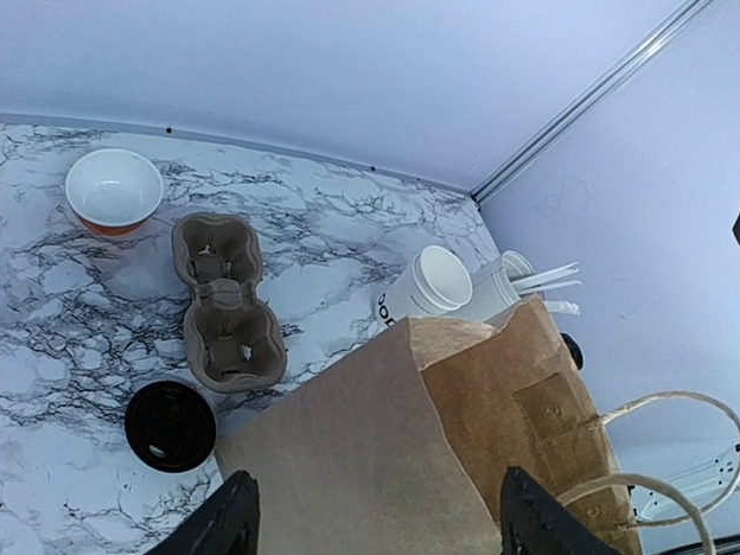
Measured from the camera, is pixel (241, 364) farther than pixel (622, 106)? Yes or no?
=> No.
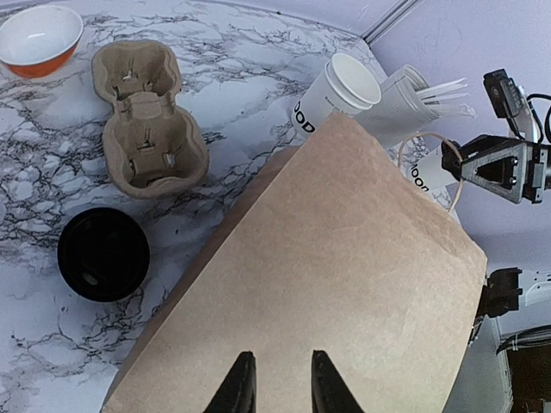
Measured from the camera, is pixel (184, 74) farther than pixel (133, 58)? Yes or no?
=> Yes.
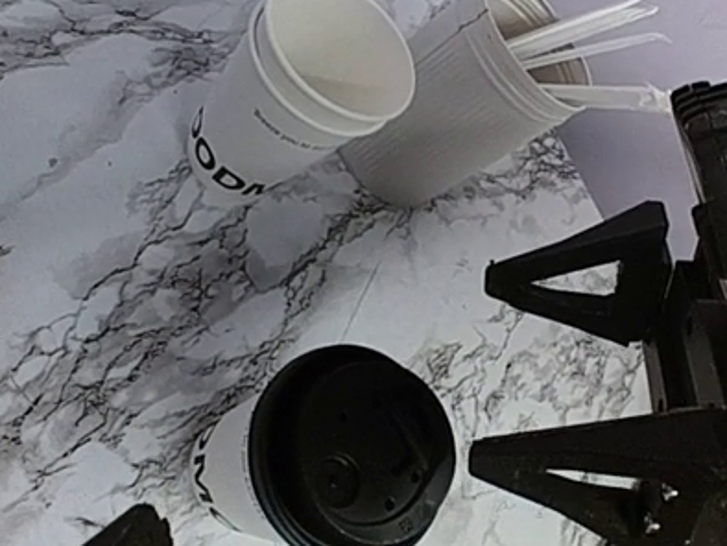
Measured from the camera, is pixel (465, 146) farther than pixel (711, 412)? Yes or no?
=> Yes.
